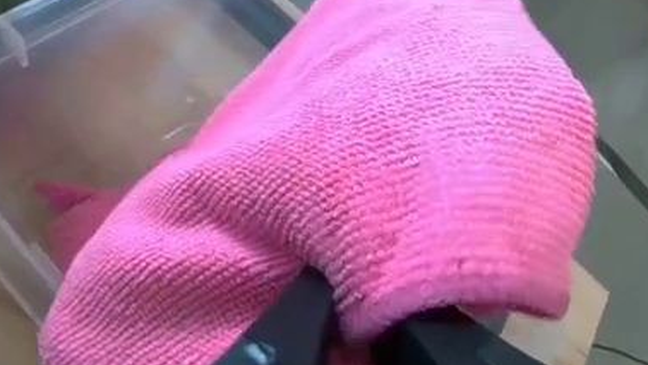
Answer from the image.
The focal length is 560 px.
State the gripper-frame displacement from the fingertips to the bright pink towel at 345,167.
A) left by 0.4cm, then down by 2.6cm, then back by 0.1cm
B) left by 0.4cm, then up by 2.6cm, then back by 0.1cm
=> B
